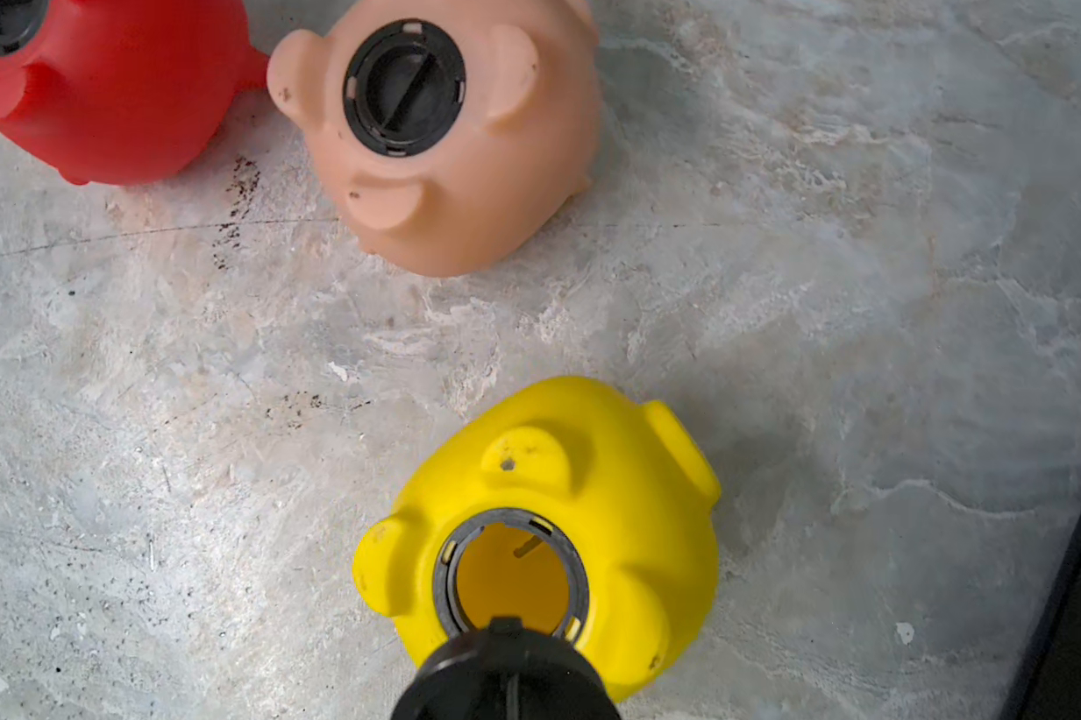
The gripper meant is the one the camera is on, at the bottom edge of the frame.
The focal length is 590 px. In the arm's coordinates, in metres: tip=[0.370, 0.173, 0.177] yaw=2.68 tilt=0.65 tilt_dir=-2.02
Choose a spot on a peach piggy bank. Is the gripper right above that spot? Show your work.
Peach piggy bank: pixel (442, 102)
Spot straight below the gripper: (502, 604)
Gap right in the picture ≈ -0.022 m
Gap up in the picture ≈ 0.156 m
Picture right, in the arm's axes = (cos(yaw), sin(yaw)) = (cos(2.68), sin(2.68)) = (-0.895, 0.445)
Picture up, in the arm's axes = (-sin(yaw), cos(yaw)) = (-0.445, -0.895)
Move = gap right × picture right + gap up × picture up = -0.022 × (-0.895, 0.445) + 0.156 × (-0.445, -0.895) = (-0.050, -0.149) m
New position = tip + move = (0.370, 0.173) + (-0.050, -0.149) = (0.320, 0.024) m
Length of the move = √((-0.050)² + (-0.149)²) = 0.157 m
Lined up (within 0.02 m)? 0.157 ≥ 0.02, so no
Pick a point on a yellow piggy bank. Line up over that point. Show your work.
Yellow piggy bank: pixel (547, 521)
Spot straight below the gripper: (502, 604)
Gap right in the picture ≈ 0.013 m
Gap up in the picture ≈ 0.025 m
Picture right, in the arm's axes = (cos(yaw), sin(yaw)) = (cos(2.68), sin(2.68)) = (-0.895, 0.445)
Picture up, in the arm's axes = (-sin(yaw), cos(yaw)) = (-0.445, -0.895)
Move = gap right × picture right + gap up × picture up = 0.013 × (-0.895, 0.445) + 0.025 × (-0.445, -0.895) = (-0.023, -0.017) m
New position = tip + move = (0.370, 0.173) + (-0.023, -0.017) = (0.347, 0.156) m
Length of the move = √((-0.023)² + (-0.017)²) = 0.029 m
Already lined up (within 0.02 m)? 0.029 ≥ 0.02, so no
